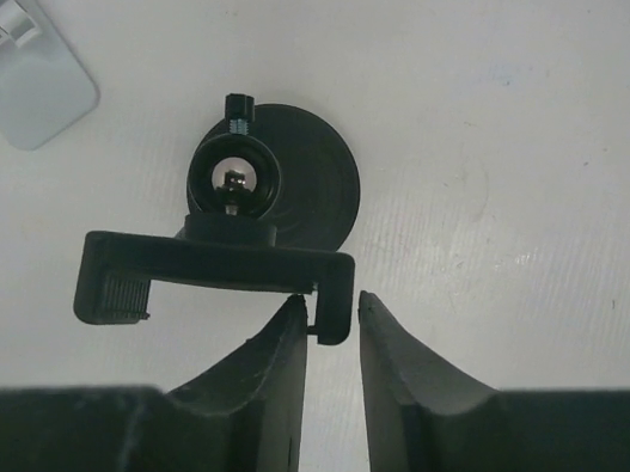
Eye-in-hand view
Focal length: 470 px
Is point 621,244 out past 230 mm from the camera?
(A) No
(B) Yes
(B)

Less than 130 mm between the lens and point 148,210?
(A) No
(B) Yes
(A)

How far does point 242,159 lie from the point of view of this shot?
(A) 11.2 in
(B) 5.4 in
(B)

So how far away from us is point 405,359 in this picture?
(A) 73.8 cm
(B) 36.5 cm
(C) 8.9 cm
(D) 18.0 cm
(C)

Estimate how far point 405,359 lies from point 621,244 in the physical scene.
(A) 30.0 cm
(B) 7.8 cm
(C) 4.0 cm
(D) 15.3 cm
(A)

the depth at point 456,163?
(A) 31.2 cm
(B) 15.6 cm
(A)

